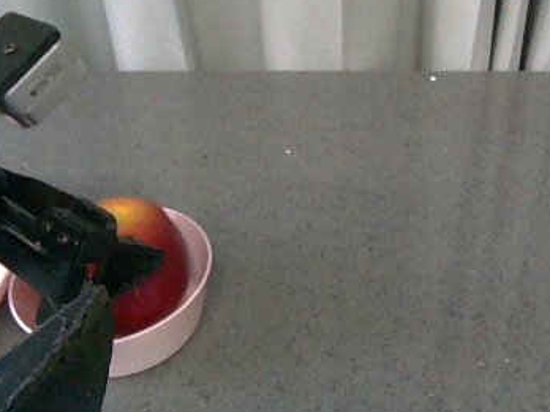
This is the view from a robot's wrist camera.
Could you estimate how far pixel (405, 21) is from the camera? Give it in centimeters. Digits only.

67.4

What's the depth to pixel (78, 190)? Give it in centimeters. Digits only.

54.1

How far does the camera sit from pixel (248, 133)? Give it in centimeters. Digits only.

60.7

